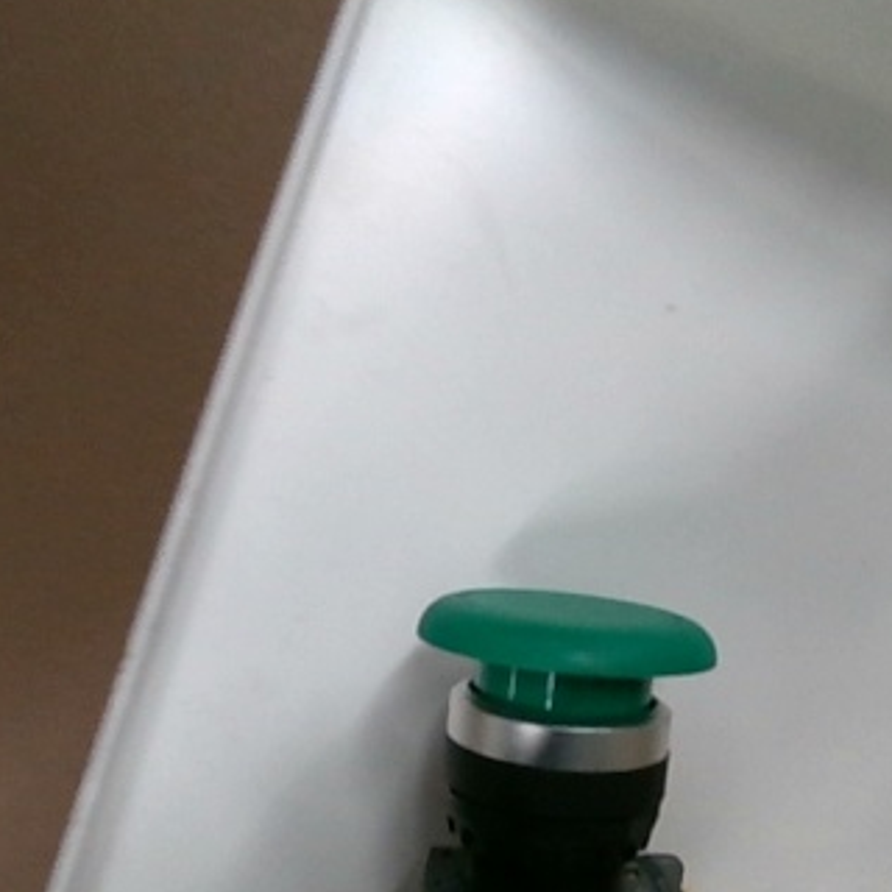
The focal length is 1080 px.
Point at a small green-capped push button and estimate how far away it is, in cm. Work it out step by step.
Position in the image: (572, 659)
Opposite edges: (439, 648), (703, 670)
Size in pixels = sqrt((703 - 439)^2 + (670 - 648)^2) = 265 px
Actual size: about 3.1 cm
Distance = focal length * actual size / size in pixels = 1080 * 3.1 / 265 = 12.6 cm
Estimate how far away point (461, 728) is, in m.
0.129
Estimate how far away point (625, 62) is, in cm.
15.0
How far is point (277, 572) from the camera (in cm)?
14.7
